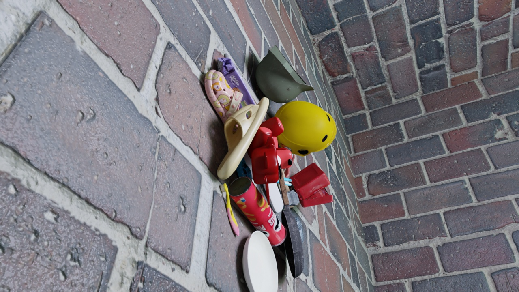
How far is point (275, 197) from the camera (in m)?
1.190
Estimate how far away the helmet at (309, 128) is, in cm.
137.7
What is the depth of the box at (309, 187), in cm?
141.6
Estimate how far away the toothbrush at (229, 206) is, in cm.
91.5
